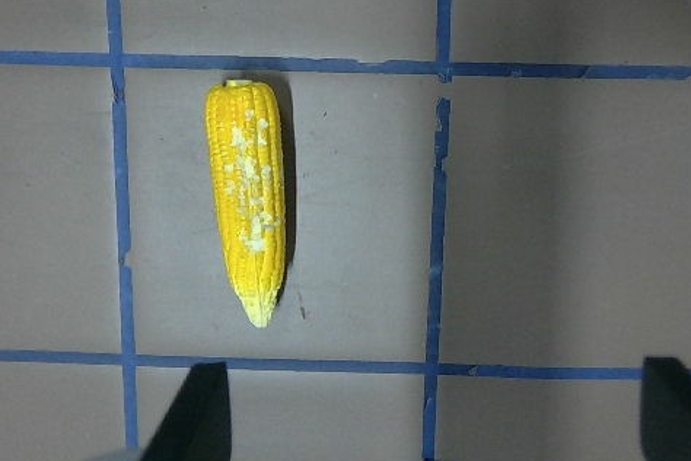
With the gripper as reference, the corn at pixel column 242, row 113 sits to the left.
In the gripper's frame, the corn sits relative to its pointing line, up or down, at four centimetres up.
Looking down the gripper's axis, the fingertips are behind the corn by thirty centimetres.
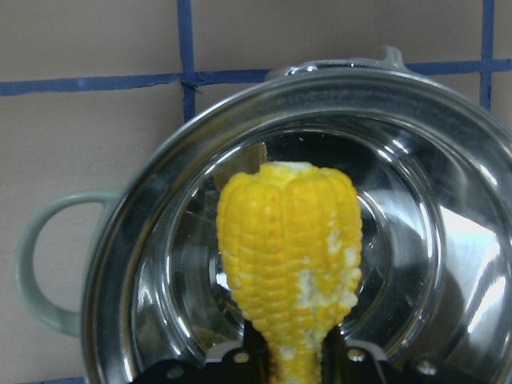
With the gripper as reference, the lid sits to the right.
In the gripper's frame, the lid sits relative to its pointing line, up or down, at eight centimetres up.
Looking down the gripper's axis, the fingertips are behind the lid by nine centimetres.
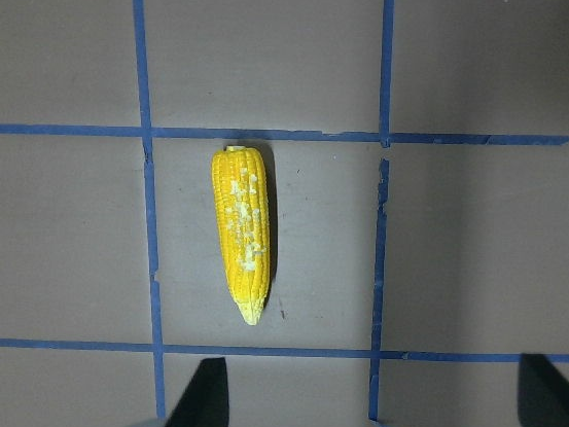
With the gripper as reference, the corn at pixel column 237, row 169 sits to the left.
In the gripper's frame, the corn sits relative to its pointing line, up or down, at five centimetres up.
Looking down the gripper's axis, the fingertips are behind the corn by twenty-eight centimetres.
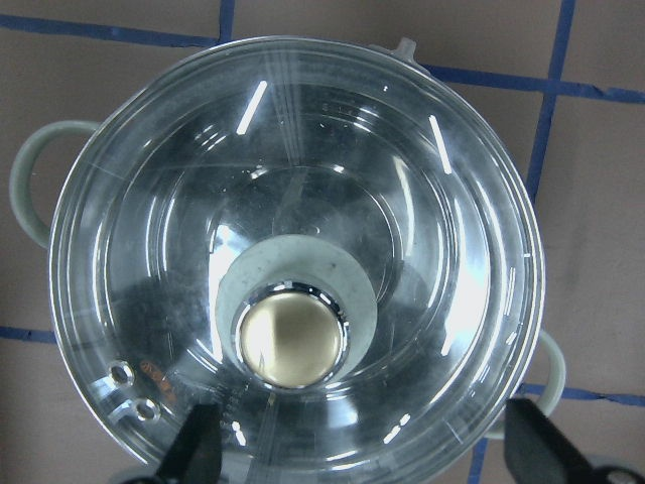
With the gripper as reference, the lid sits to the left.
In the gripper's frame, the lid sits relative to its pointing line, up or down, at five centimetres up.
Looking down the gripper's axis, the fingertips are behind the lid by four centimetres.
